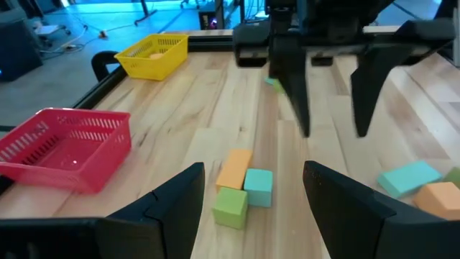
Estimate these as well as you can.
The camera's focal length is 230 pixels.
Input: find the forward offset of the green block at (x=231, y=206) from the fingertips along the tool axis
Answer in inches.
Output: It's 4.0 in.
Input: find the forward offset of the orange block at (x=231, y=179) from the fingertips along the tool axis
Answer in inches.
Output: It's 5.2 in.
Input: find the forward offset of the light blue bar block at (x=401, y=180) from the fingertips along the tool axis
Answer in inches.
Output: It's 5.1 in.
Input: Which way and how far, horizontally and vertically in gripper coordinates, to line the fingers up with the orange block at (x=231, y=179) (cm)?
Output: Go 1.2 cm left and 8.5 cm down.
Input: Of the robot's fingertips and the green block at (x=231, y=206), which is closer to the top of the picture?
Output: The robot's fingertips are closer to the top edge than the green block at (x=231, y=206).
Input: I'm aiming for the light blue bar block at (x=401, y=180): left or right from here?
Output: My answer: right.
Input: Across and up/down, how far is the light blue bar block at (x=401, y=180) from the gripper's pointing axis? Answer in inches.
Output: It's 7.1 in right and 3.4 in down.
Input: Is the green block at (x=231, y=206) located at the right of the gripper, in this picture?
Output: No.
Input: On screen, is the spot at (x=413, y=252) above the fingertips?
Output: No.
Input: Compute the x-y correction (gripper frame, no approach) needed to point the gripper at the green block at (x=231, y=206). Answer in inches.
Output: It's 0.5 in left and 3.8 in down.
